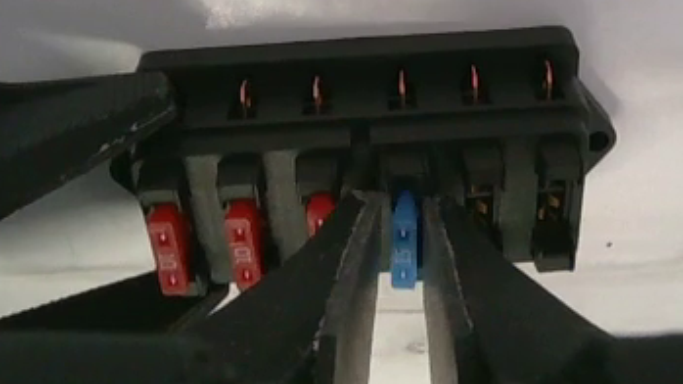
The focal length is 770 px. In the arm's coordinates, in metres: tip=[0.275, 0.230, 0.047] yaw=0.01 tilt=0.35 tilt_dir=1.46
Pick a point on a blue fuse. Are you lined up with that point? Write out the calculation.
Blue fuse: at (406, 208)
Spot straight below the gripper: (385, 209)
Gap right in the picture: about 0.004 m
Gap up in the picture: about 0.002 m
Picture right, in the arm's axes = (cos(yaw), sin(yaw)) = (cos(0.01), sin(0.01)) = (1.000, 0.010)
Picture up, in the arm's axes = (-sin(yaw), cos(yaw)) = (-0.010, 1.000)
Move = gap right * picture right + gap up * picture up = 0.004 * (1.000, 0.010) + 0.002 * (-0.010, 1.000) = (0.004, 0.002) m
New position = tip + move = (0.275, 0.230) + (0.004, 0.002) = (0.279, 0.232) m
Length of the move = sqrt(0.004^2 + 0.002^2) = 0.004 m
Lined up (within 0.02 m)? 0.004 < 0.02, so yes
